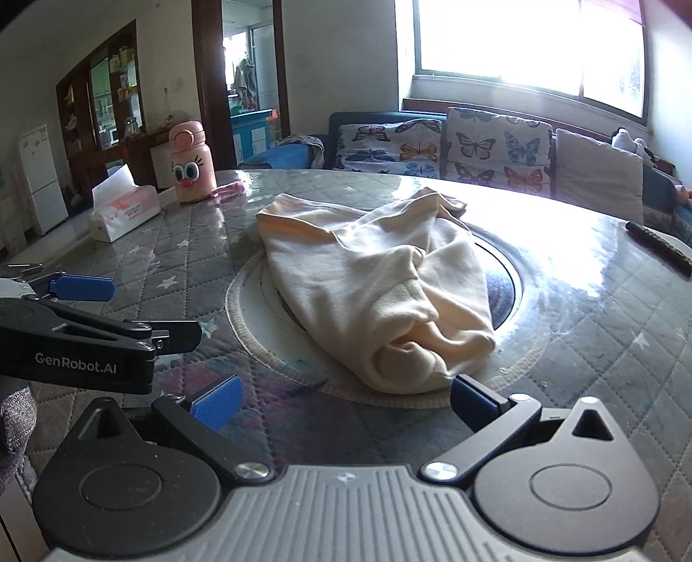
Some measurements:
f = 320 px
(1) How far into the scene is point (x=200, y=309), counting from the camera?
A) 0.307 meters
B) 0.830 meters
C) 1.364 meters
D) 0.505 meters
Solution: A)
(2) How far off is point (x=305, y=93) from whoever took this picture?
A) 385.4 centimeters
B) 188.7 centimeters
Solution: B)
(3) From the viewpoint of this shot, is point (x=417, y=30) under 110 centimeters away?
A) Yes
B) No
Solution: B)
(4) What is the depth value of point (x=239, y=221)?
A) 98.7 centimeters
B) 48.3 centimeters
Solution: B)
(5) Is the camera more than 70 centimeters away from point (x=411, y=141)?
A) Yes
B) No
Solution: A)
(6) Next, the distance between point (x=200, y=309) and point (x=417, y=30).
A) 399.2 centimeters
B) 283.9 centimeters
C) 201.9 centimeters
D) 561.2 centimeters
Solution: B)
